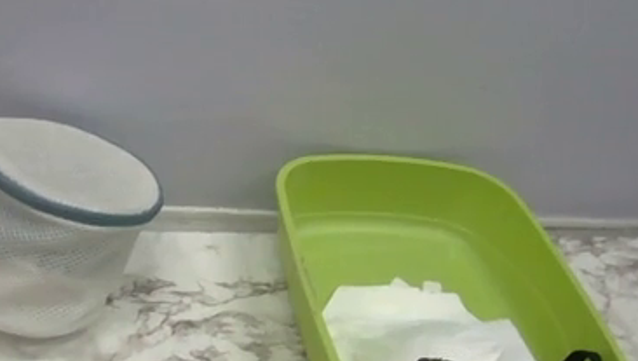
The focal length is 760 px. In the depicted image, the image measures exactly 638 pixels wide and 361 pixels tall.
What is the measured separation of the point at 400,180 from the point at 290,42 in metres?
0.205

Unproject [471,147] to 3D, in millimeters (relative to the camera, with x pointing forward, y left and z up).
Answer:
(865, -163, 33)

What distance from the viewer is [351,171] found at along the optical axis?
79.9cm

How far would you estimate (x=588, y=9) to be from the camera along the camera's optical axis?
78.9cm

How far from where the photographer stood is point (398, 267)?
2.653 feet

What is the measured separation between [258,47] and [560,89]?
1.111 ft

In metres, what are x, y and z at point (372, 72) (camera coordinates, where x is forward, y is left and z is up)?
(0.759, -0.048, 0.101)

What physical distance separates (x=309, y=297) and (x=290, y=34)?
240mm

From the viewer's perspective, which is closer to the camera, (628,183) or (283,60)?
(283,60)

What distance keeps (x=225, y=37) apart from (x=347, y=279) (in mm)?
266

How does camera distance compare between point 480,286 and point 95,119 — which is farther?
point 480,286

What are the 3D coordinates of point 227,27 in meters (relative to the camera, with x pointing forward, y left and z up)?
(0.679, 0.082, 0.133)

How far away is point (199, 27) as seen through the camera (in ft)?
2.199

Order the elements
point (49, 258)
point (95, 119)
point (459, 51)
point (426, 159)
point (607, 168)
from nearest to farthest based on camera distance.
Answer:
point (49, 258)
point (95, 119)
point (459, 51)
point (426, 159)
point (607, 168)

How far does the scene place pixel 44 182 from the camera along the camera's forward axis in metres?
0.549

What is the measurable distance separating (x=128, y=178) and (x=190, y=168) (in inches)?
5.54

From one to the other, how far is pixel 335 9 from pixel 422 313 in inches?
11.46

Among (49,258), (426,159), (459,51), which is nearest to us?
(49,258)

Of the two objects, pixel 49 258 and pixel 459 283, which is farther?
pixel 459 283

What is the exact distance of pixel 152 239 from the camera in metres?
0.734

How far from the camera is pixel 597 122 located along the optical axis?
89.6 centimetres

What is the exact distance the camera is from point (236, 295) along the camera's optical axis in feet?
2.325

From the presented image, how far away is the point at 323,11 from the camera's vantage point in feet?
2.292
